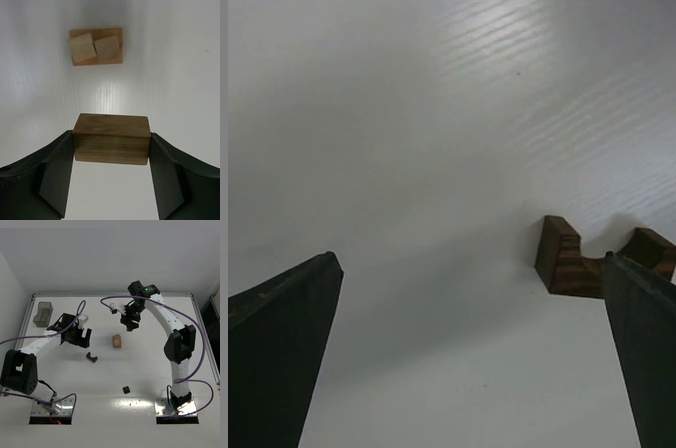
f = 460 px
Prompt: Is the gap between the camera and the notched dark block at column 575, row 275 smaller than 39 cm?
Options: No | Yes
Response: Yes

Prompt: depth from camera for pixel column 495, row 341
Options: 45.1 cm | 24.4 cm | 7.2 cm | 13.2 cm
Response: 24.4 cm

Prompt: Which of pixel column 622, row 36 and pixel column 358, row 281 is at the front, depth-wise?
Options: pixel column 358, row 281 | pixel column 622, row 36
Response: pixel column 622, row 36

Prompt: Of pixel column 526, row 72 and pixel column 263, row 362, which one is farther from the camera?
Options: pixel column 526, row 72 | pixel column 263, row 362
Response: pixel column 526, row 72

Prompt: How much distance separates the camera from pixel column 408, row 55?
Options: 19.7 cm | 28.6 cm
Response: 19.7 cm

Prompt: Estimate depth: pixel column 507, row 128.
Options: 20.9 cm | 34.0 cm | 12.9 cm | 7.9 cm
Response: 20.9 cm

